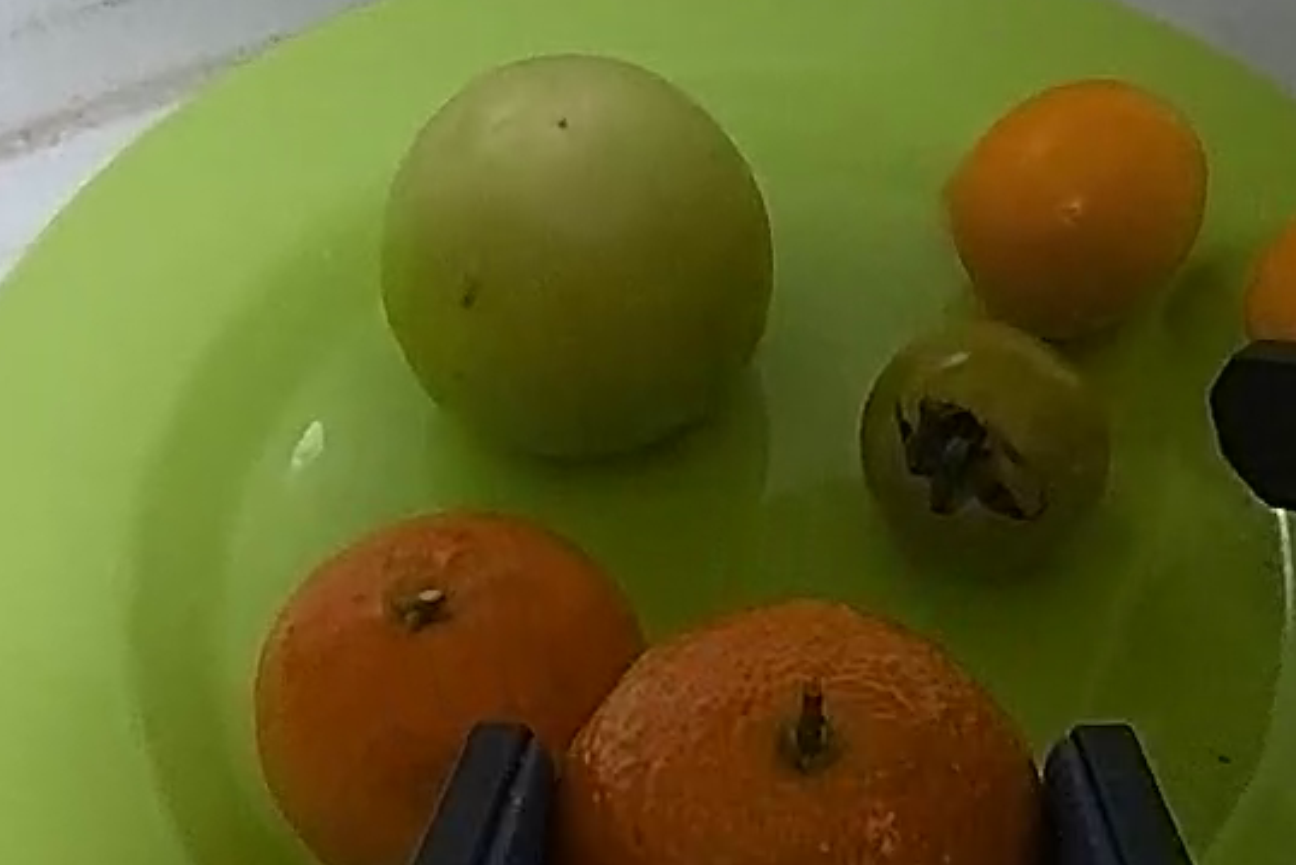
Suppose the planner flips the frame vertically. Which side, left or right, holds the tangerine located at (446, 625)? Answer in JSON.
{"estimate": "left"}
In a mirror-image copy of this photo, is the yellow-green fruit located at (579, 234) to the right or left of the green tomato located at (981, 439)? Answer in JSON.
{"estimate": "right"}
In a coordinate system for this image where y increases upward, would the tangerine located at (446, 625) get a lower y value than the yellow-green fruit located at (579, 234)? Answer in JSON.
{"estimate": "yes"}
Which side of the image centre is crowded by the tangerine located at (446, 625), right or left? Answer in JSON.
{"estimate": "left"}
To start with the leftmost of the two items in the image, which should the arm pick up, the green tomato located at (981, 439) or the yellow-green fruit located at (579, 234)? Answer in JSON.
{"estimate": "the yellow-green fruit"}
